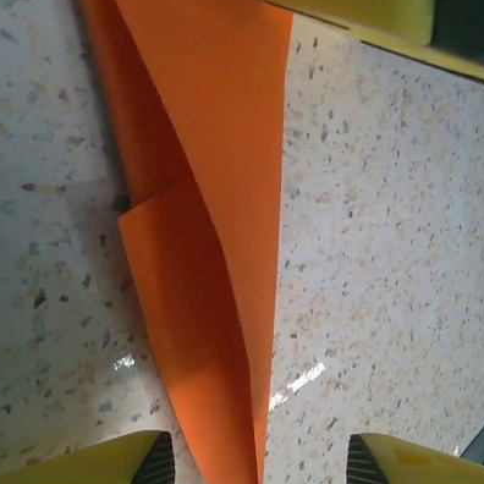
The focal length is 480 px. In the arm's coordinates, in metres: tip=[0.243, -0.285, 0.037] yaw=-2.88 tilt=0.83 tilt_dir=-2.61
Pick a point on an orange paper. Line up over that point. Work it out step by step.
Orange paper: pixel (193, 59)
Going straight down, the gripper lands at: (190, 411)
Offset right in the image ≈ 0.003 m
Offset up in the image ≈ 0.074 m
Image right, in the arm's axes = (cos(yaw), sin(yaw)) = (cos(-2.88), sin(-2.88)) = (-0.966, -0.259)
Image up, in the arm's axes = (-sin(yaw), cos(yaw)) = (0.259, -0.966)
Move = offset right * image right + offset up * image up = 0.003 * (-0.966, -0.259) + 0.074 * (0.259, -0.966) = (0.016, -0.072) m
Goal = tip + move = (0.243, -0.285) + (0.016, -0.072) = (0.259, -0.357) m
Length of the move = sqrt(0.016^2 + (-0.072)^2) = 0.074 m
Lined up before the move (within 0.02 m)? 0.074 >= 0.02, so no
